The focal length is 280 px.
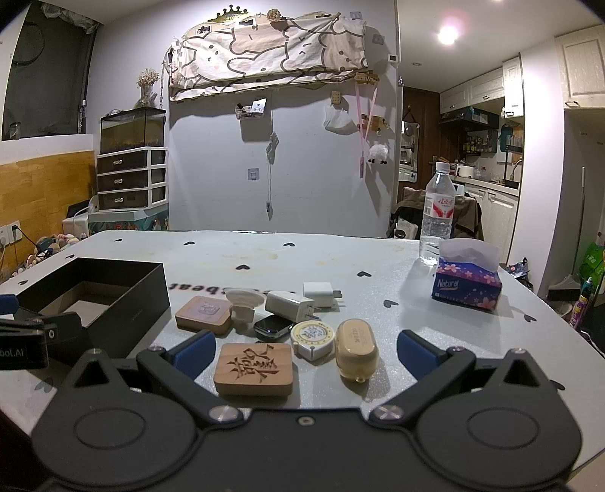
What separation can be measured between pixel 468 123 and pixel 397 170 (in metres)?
2.014

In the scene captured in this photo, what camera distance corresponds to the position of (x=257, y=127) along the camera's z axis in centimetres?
114.6

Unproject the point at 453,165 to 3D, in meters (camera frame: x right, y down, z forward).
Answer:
(1.565, -1.044, 2.636)

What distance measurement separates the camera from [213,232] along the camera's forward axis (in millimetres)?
732

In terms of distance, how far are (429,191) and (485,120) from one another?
2568 millimetres

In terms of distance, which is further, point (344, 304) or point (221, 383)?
point (344, 304)

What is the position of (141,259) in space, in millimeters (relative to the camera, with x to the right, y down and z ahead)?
(-362, -7, 533)

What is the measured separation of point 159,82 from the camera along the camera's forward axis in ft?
3.401

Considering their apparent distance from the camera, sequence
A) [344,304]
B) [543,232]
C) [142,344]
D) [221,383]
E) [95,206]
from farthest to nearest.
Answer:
[543,232]
[95,206]
[344,304]
[142,344]
[221,383]

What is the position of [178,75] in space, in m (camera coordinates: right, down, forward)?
(-0.614, -0.877, 1.002)

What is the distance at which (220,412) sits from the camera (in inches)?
2.15

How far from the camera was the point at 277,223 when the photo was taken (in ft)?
4.251

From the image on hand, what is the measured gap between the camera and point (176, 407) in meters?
0.053

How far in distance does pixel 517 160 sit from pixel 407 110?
1485 mm

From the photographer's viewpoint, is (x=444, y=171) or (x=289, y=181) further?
(x=289, y=181)

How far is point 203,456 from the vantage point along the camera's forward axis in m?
0.041

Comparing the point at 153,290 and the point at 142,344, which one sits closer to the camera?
the point at 142,344

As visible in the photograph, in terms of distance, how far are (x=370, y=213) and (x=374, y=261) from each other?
738 millimetres

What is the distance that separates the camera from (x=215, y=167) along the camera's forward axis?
4.006 feet

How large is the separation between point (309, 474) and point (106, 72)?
6.127 ft

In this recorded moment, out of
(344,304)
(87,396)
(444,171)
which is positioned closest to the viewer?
(87,396)

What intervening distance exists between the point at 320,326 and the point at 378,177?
1034 millimetres

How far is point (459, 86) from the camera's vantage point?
2173 millimetres
